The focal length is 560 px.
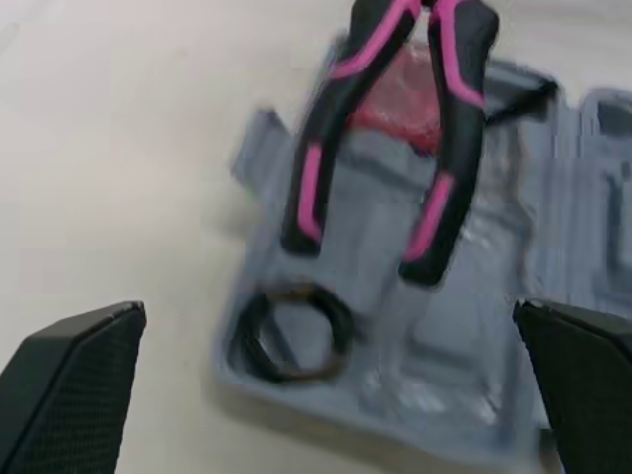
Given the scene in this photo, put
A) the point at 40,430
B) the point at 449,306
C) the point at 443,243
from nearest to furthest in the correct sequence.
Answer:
the point at 40,430
the point at 443,243
the point at 449,306

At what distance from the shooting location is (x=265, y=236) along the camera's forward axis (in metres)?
0.250

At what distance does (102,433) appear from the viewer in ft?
0.249

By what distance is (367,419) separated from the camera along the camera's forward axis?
0.649 ft

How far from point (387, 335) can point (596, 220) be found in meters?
0.113

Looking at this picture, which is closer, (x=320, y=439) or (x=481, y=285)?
(x=320, y=439)

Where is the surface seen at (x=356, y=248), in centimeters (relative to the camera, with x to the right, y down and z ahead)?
(1.7, 0.6, 24.5)

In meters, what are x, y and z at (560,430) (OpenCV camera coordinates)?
(0.039, 0.031, 0.087)

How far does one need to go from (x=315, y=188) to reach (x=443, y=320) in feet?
0.305

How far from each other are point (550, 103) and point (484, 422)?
0.172m

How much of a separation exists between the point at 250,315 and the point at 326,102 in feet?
0.312

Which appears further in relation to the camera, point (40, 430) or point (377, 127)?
point (377, 127)

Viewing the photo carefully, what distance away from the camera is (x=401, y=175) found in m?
0.269

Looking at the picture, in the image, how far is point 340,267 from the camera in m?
0.239

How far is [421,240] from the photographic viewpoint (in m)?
0.150

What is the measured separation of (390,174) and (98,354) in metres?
0.209

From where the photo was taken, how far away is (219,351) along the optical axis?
0.707 ft

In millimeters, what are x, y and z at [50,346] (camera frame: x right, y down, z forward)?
(-35, 14, 70)

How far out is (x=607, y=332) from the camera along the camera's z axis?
0.075 m

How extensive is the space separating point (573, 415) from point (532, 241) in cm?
17.8

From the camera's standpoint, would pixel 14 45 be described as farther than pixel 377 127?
Yes

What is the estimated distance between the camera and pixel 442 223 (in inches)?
5.90

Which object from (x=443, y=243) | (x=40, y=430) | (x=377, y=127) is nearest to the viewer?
(x=40, y=430)
